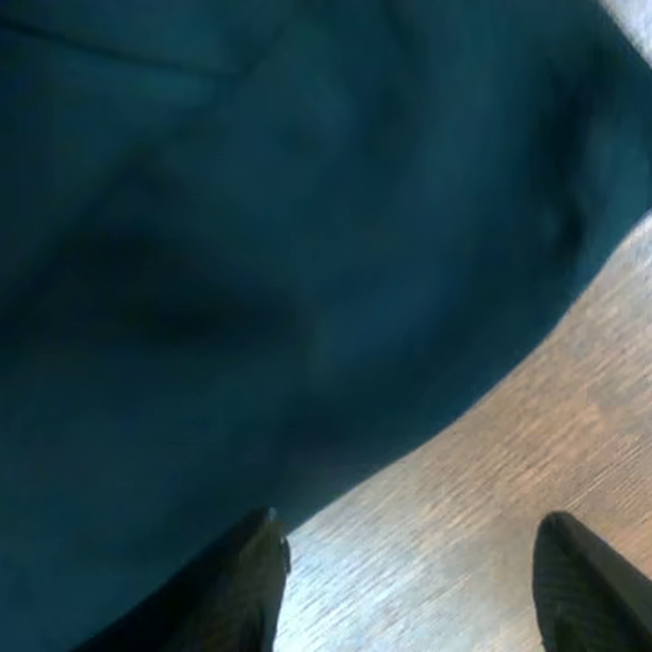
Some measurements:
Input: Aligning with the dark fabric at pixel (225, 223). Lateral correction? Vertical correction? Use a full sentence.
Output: The sideways and vertical offset from the gripper's axis to the dark fabric at pixel (225, 223) is 0.045 metres to the left and 0.034 metres up.
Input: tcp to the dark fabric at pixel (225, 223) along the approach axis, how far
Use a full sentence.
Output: Projected onto the approach axis, the distance from the fingertips to the dark fabric at pixel (225, 223) comes to 0.068 metres.
